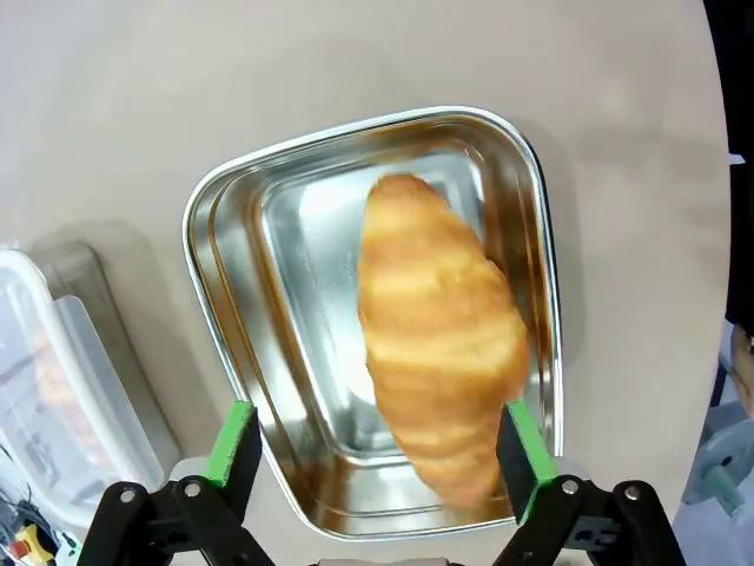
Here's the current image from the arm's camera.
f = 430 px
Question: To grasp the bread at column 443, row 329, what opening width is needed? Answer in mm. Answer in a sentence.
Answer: A grasp on the bread at column 443, row 329 requires a jaw opening of about 60 mm.

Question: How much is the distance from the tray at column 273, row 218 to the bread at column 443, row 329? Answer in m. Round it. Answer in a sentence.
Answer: The distance separating the tray at column 273, row 218 and the bread at column 443, row 329 is roughly 0.09 m.

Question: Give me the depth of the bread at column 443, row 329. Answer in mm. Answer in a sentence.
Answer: The bread at column 443, row 329 is at a depth of 150 mm.

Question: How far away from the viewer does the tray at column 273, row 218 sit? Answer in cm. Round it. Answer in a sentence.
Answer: The tray at column 273, row 218 is at a depth of 19 cm.

